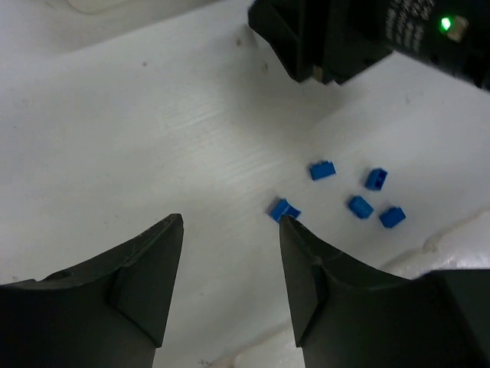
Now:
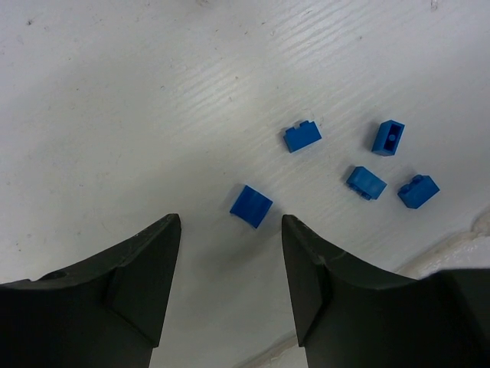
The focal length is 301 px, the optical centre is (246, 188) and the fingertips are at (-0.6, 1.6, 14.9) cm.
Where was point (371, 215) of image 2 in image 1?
[362, 229]
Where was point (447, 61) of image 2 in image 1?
[416, 136]
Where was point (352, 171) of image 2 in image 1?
[352, 198]
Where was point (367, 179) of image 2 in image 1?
[361, 204]
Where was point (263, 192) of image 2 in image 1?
[292, 204]
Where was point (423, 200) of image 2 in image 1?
[395, 223]
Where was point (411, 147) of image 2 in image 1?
[391, 188]
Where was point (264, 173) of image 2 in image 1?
[294, 192]
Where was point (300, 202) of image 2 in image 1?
[316, 215]
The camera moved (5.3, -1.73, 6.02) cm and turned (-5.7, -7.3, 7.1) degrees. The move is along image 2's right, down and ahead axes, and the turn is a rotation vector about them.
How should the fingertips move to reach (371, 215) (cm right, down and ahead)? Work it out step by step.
In image 1: (362, 229)
Lens distortion: small
With the camera's turn undone = (362, 229) rotated by (5.7, 7.3, -7.1) degrees = (410, 183)
Disparity in x = 410 − 371 = 39 px
Pixels from centre = 410 − 246 = 164 px
Depth = (focal length × move right − pixels from centre × move ahead) / disparity = (301 × 5.3 − 164 × 6.02) / 39 = (1595.3 − 987.28) / 39 = 608.02 / 39 = 15.6 cm
Right of the camera = (x − centre x) × depth / focal length = (371 − 246) × 15.6 / 301 = 6.5 cm
Down from the camera = (y − centre y) × depth / focal length = (215 − 188) × 15.6 / 301 = 1.4 cm
Offset = (right, down, depth) − fingertips = (6.5, 1.4, 15.6) − (-0.6, 1.6, 14.9) = (7.1, -0.2, 0.7) cm
Would the fingertips close on that exact spot? no
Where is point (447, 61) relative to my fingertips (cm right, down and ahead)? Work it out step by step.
In image 1: (416, 136)
Lens distortion: small, but the shift is too small to rely on once the turn is undone
Estimated depth ≈ 15.5 cm
Right of the camera ≈ 10.5 cm
Down from the camera ≈ -6.6 cm
Offset = (right, down, depth) − fingertips = (10.5, -6.6, 15.5) − (-0.6, 1.6, 14.9) = (11.1, -8.2, 0.6) cm
Would the fingertips close on that exact spot? no
